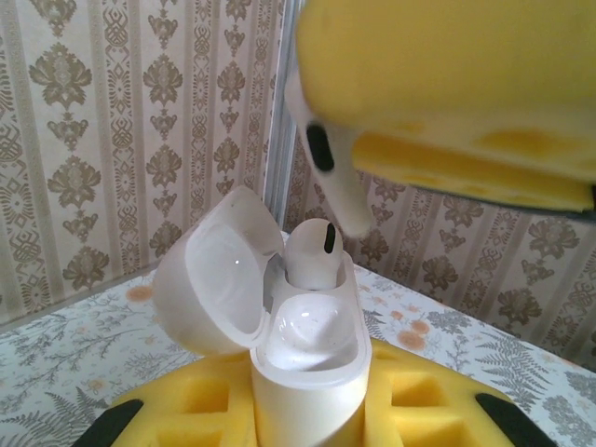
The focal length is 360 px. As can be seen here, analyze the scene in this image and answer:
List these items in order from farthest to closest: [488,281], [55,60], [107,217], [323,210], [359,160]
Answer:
[323,210]
[488,281]
[107,217]
[55,60]
[359,160]

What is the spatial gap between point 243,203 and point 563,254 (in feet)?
2.100

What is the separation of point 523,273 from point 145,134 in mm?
652

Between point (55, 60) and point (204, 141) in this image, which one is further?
point (204, 141)

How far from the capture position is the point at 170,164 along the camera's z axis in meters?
0.608

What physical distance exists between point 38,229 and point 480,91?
0.569 meters

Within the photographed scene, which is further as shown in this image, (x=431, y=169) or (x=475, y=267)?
(x=475, y=267)

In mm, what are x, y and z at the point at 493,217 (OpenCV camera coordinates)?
(324, -11, 608)

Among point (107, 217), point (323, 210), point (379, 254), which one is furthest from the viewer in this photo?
point (323, 210)

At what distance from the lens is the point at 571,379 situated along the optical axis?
0.509m

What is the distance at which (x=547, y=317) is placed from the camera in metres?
0.602

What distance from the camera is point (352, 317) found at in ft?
0.230

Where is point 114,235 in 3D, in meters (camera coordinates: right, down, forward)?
(-0.294, 0.017, 0.566)

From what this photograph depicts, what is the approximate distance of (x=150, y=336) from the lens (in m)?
0.470

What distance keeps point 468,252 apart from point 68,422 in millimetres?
623

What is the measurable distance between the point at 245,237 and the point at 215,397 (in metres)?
0.032

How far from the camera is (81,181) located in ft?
1.631

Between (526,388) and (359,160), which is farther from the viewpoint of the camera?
(526,388)

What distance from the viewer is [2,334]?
438 mm

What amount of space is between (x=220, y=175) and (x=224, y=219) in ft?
2.164

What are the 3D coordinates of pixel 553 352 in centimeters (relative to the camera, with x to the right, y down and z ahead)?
(43.0, 21.9, 61.2)

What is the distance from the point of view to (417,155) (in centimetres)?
7.1

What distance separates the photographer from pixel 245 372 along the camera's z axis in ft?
0.226
